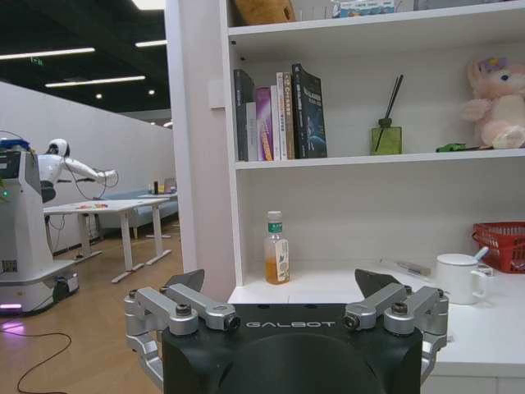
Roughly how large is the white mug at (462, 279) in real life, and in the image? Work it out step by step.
Physical size ≈ 11.2 cm
Edge pixels: (462, 254), (462, 304)
Size in pixels = 304 − 254 = 50 px
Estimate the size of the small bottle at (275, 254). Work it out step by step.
Physical size ≈ 20.5 cm
Edge pixels: (274, 211), (277, 284)
Size in pixels = √((277 − 274)² + (284 − 211)²) = 73 px
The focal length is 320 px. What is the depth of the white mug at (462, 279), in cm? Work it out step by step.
Distance = focal length × physical size ÷ size in pixels = 320 × 11.2 ÷ 50 = 71.7 cm
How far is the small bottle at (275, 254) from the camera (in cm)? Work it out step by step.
Distance = focal length × physical size ÷ size in pixels = 320 × 20.5 ÷ 73 = 89.9 cm
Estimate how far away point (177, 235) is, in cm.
518.5
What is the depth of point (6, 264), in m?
2.58
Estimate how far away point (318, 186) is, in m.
1.09
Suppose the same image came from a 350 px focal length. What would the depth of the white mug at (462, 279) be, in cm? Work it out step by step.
Distance = focal length × physical size ÷ size in pixels = 350 × 11.2 ÷ 50 = 78.4 cm
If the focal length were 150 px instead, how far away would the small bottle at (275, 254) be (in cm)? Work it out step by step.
Distance = focal length × physical size ÷ size in pixels = 150 × 20.5 ÷ 73 = 42.1 cm
